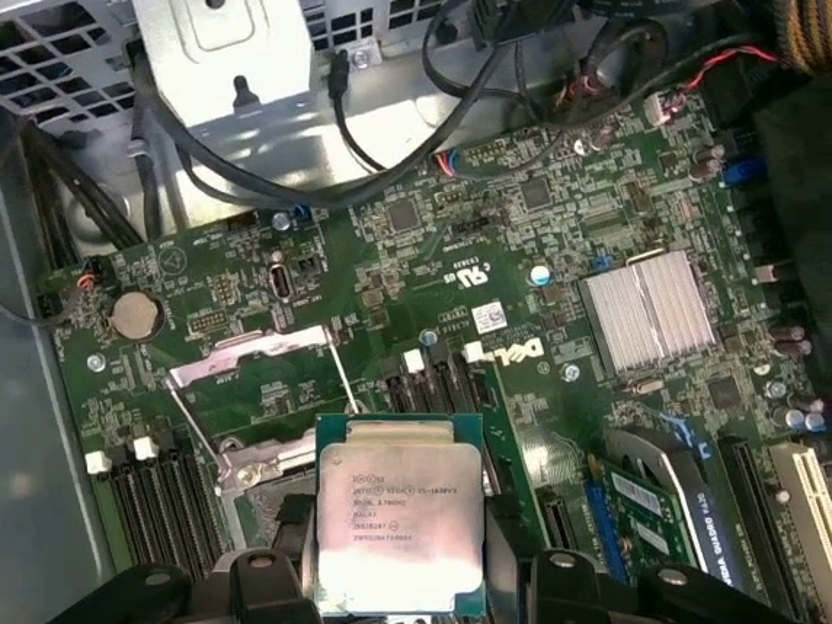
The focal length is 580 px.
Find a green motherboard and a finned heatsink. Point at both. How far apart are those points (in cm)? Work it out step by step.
Green motherboard: pixel (448, 264), depth: about 25.1 cm
Finned heatsink: pixel (646, 307), depth: about 23.9 cm
Offset in the image plane: about 8.3 cm
Depth offset = 25.1 - 23.9 = 1.2 cm
Distance = sqrt(offset in the image plane^2 + depth offset^2) = sqrt(8.3^2 + 1.2^2) = 8.4 cm
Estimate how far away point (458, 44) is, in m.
0.271
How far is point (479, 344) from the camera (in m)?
0.228
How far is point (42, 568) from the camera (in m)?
0.205
